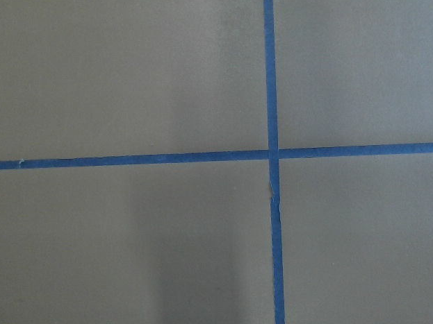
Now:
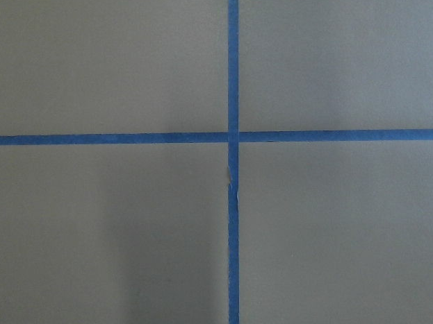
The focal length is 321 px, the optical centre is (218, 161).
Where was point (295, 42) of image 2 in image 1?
[328, 66]
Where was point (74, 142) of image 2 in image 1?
[127, 163]
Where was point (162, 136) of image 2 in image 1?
[207, 155]
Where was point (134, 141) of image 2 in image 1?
[182, 161]
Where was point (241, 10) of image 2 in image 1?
[277, 39]
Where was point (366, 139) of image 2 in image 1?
[399, 152]
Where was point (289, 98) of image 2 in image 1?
[324, 116]
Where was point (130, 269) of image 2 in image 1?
[181, 279]
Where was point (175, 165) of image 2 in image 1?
[220, 181]
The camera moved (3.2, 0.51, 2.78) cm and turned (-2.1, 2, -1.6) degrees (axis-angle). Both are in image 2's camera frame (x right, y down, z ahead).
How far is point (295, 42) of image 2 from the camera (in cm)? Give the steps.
Match in image 1: (328, 66)
Lens distortion: small
Corrected for the turn = (328, 66) rotated by (2.1, -2, 1.6) degrees = (320, 57)
Shift in x = 320 - 295 = 25 px
Pixels from centre = 320 - 218 = 102 px
Depth = (focal length · move right - pixels from centre · move ahead) / shift = (321 · 3.2 - 102 · 2.78) / 25 = (1027.2 - 283.56) / 25 = 743.64 / 25 = 29.7 cm
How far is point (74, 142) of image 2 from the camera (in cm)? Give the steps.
Match in image 1: (127, 163)
Lens distortion: small
Corrected for the turn = (127, 163) rotated by (2.1, -2, 1.6) degrees = (115, 148)
Shift in x = 115 - 74 = 41 px
Pixels from centre = 115 - 218 = -103 px
Depth = (focal length · move right - pixels from centre · move ahead) / shift = (321 · 3.2 - (-103) · 2.78) / 41 = (1027.2 - (-286.34)) / 41 = 1313.54 / 41 = 32.0 cm
